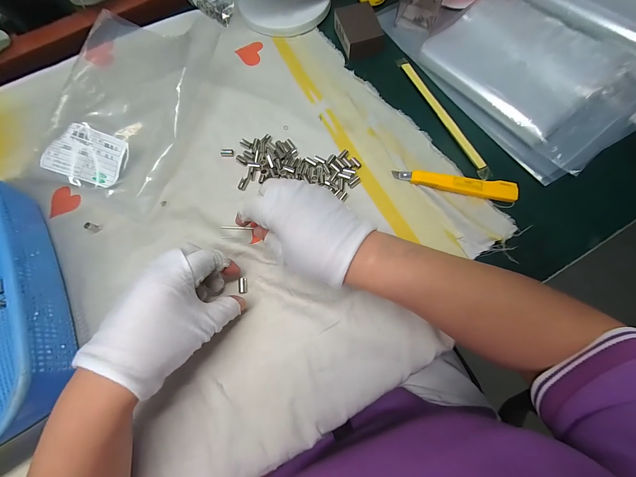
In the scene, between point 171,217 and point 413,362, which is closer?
point 413,362

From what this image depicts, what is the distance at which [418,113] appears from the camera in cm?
33.7

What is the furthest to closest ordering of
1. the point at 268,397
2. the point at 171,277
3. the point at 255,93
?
the point at 255,93 > the point at 268,397 > the point at 171,277

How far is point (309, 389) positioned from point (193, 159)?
0.291 metres

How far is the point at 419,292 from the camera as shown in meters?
0.208

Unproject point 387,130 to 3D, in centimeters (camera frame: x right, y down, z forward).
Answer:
(8.6, -13.4, 33.2)

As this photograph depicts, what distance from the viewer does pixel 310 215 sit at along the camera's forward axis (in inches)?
8.50

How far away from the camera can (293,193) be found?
22.7 centimetres

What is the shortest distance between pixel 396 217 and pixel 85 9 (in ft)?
1.821

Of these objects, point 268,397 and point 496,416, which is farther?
point 496,416

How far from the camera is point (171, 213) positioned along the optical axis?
305 millimetres

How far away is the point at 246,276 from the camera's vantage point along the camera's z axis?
11.09 inches

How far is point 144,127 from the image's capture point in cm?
32.9

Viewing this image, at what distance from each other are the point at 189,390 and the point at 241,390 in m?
0.049

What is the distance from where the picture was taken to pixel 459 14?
1.171 ft

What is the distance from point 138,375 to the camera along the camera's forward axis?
17.3 cm

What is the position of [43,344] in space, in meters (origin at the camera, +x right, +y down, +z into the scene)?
(-0.233, 0.090, 0.227)

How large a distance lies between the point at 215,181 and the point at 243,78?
0.159m

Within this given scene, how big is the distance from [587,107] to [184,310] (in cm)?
46.3

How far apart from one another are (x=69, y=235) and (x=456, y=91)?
1.639ft

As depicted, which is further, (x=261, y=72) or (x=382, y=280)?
(x=261, y=72)

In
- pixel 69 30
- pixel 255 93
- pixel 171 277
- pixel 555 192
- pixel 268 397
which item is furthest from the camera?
pixel 69 30

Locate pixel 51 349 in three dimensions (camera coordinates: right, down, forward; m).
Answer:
(-0.232, 0.097, 0.232)
